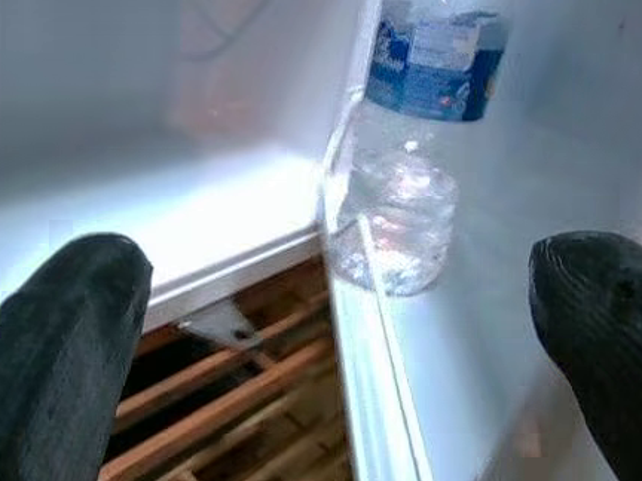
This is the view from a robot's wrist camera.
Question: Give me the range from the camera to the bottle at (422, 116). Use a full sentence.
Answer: The z-distance from the camera to the bottle at (422, 116) is 0.273 metres.

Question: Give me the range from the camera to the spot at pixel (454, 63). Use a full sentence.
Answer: The z-distance from the camera to the spot at pixel (454, 63) is 0.258 metres.

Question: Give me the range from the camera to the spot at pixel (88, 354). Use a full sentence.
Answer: The z-distance from the camera to the spot at pixel (88, 354) is 0.073 metres.

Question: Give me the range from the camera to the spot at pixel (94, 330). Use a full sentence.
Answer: The z-distance from the camera to the spot at pixel (94, 330) is 0.074 metres.

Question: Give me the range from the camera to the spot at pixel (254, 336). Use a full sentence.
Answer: The z-distance from the camera to the spot at pixel (254, 336) is 0.397 metres.

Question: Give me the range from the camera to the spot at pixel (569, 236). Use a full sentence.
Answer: The z-distance from the camera to the spot at pixel (569, 236) is 0.097 metres.

